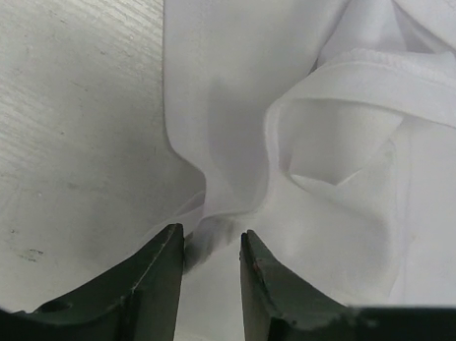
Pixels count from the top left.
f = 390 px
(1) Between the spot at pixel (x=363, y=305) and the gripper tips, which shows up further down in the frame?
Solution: The spot at pixel (x=363, y=305).
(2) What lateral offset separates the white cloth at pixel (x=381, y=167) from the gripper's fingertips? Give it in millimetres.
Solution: Right 75 millimetres.
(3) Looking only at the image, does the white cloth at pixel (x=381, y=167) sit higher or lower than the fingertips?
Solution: Higher.
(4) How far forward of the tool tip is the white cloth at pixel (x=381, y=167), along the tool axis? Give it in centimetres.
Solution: 3.7 centimetres.
